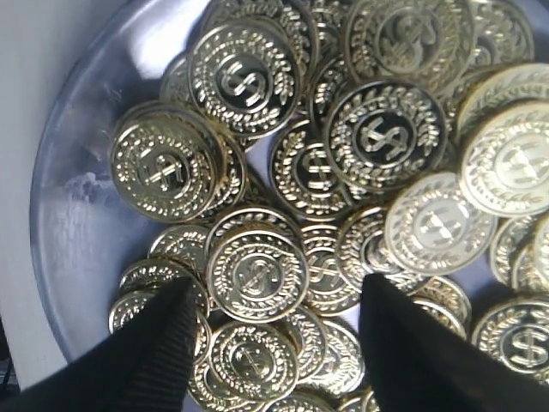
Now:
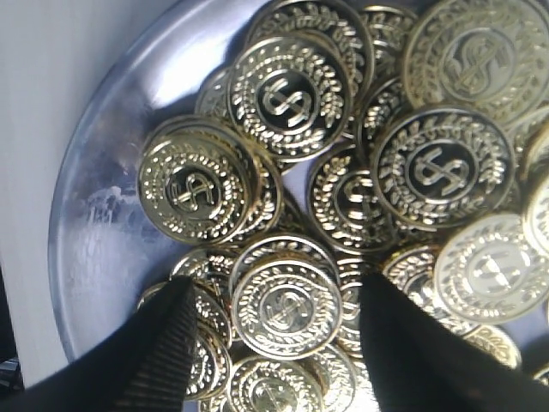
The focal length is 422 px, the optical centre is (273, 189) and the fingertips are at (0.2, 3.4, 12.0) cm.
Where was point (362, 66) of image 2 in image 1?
[308, 47]
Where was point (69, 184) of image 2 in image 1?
[45, 172]
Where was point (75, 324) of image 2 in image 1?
[60, 305]
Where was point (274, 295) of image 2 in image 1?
[245, 264]
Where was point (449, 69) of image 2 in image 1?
[384, 45]
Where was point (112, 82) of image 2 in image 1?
[79, 73]
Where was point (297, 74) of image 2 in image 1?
[250, 57]
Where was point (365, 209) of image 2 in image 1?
[322, 179]
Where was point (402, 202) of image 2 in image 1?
[353, 168]
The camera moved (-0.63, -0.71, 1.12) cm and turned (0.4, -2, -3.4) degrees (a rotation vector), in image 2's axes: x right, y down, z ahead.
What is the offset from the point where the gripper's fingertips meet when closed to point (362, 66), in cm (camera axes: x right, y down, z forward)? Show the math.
Match in image 1: (308, 47)
Lens distortion: small
Without the rotation = (308, 47) rotated by (-0.4, 2, 3.4) degrees = (331, 52)
Disparity in x = 331 − 362 = -31 px
Pixels from centre = 331 − 273 = 58 px
Depth = (focal length × move right − pixels from centre × move ahead) ÷ disparity = (422 × (-0.63) − 58 × 1.12) ÷ (-31) = (-265.86 − 64.96) ÷ (-31) = -330.82 ÷ (-31) = 10.7 cm
Right of the camera = (x − centre x) × depth ÷ focal length = (362 − 273) × 10.7 ÷ 422 = 2.3 cm
Down from the camera = (y − centre y) × depth ÷ focal length = (66 − 189) × 10.7 ÷ 422 = -3.1 cm
Offset = (right, down, depth) − fingertips = (2.3, -3.1, 10.7) − (0.2, 3.4, 12.0) = (2.1, -6.5, -1.3) cm
Is that point where the fingertips would close? no
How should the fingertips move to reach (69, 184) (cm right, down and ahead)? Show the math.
Match in image 1: (45, 172)
Lens distortion: small
Without the rotation = (45, 172) rotated by (-0.4, 2, 3.4) degrees = (65, 162)
Disparity in y = 162 − 184 = -22 px
Pixels from centre = 162 − 189 = -27 px
Depth = (focal length × move down − pixels from centre × move ahead) ÷ disparity = (422 × (-0.71) − (-27) × 1.12) ÷ (-22) = (-299.62 − (-30.24)) ÷ (-22) = -269.38 ÷ (-22) = 12.2 cm
Right of the camera = (x − centre x) × depth ÷ focal length = (69 − 273) × 12.2 ÷ 422 = -5.9 cm
Down from the camera = (y − centre y) × depth ÷ focal length = (184 − 189) × 12.2 ÷ 422 = -0.1 cm
Offset = (right, down, depth) − fingertips = (-5.9, -0.1, 12.2) − (0.2, 3.4, 12.0) = (-6.1, -3.5, 0.2) cm
Is that point where the fingertips would close? no
